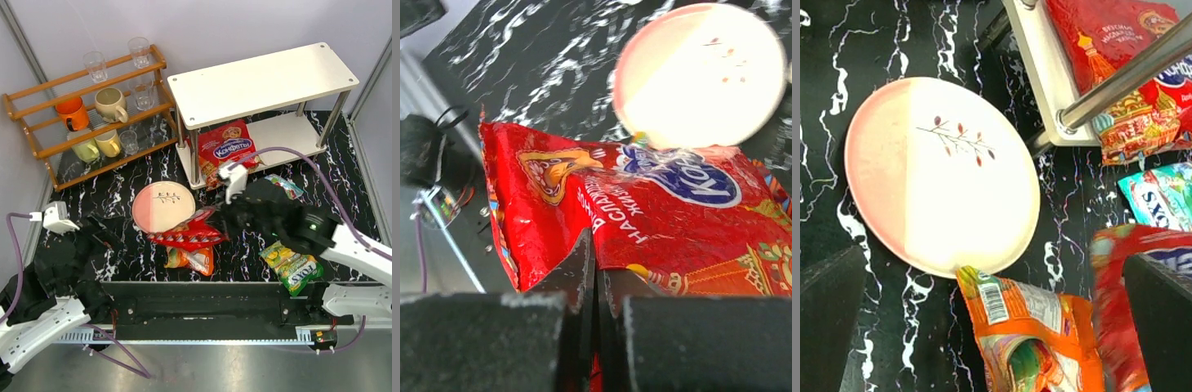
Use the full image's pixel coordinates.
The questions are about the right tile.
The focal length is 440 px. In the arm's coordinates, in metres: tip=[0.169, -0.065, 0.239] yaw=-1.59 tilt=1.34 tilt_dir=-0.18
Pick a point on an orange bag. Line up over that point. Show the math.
Orange bag: pixel (1036, 348)
Where the gripper would land: (825, 338)
Offset right in the picture ≈ 0.148 m
Offset up in the picture ≈ -0.002 m
Picture right, in the arm's axes = (cos(yaw), sin(yaw)) = (cos(-1.59), sin(-1.59)) = (-0.019, -1.000)
Picture up, in the arm's axes = (-sin(yaw), cos(yaw)) = (1.000, -0.019)
Move = offset right · picture right + offset up · picture up = 0.148 · (-0.019, -1.000) + (-0.002) · (1.000, -0.019) = (-0.005, -0.148) m
New position = tip + move = (0.169, -0.065) + (-0.005, -0.148) = (0.164, -0.213) m
Distance to move = √((-0.005)² + (-0.148)²) = 0.148 m
Lined up before the move (within 0.02 m)? 0.148 ≥ 0.02, so no
